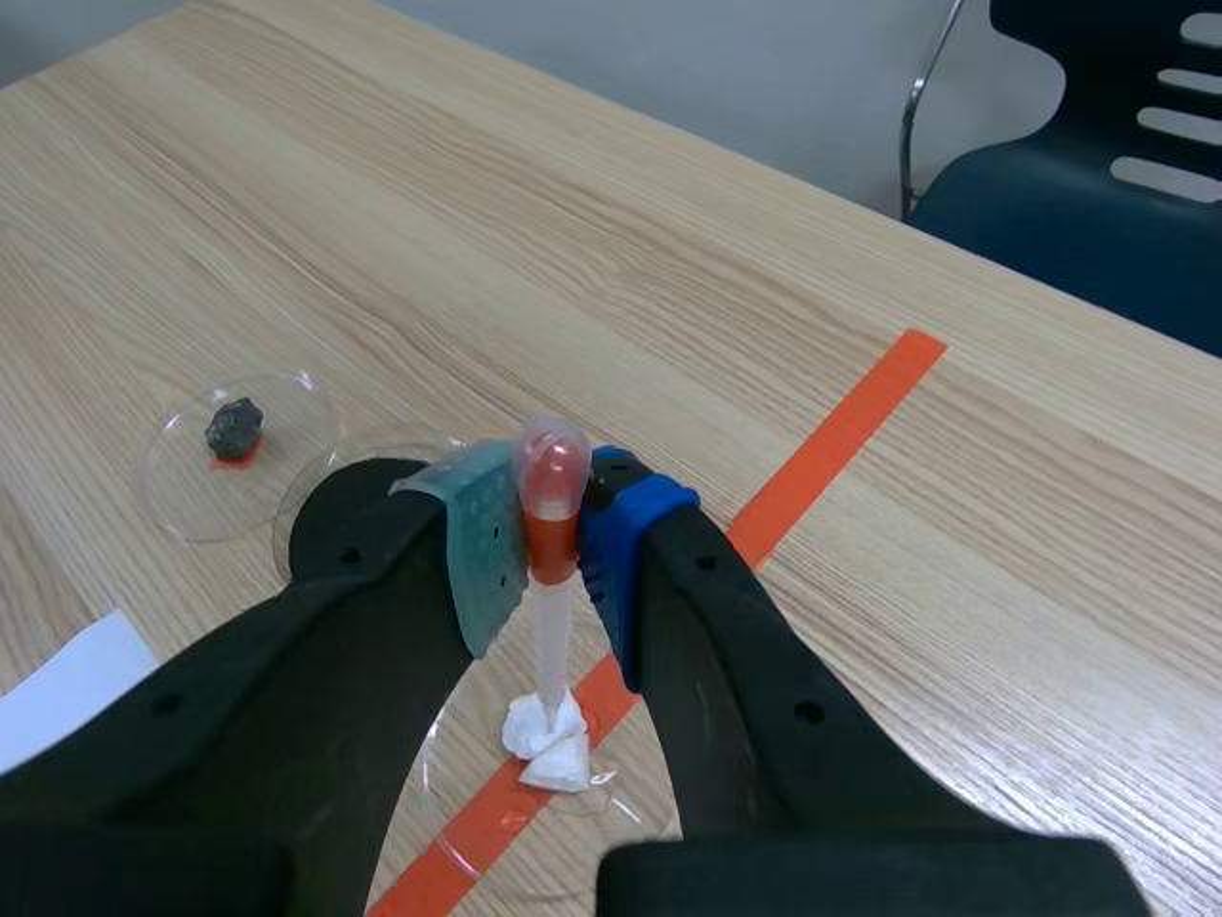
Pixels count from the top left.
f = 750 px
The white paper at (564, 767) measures 0.018 m across.
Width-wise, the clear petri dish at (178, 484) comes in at 0.094 m.
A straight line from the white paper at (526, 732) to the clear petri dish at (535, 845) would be 0.035 m long.
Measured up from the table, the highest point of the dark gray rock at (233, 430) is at 0.020 m.
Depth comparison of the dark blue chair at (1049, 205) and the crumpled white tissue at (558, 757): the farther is the dark blue chair.
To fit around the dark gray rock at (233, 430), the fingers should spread 0.028 m.
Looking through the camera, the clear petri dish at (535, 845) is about 0.242 m away.
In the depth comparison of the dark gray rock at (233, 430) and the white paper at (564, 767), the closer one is the white paper.
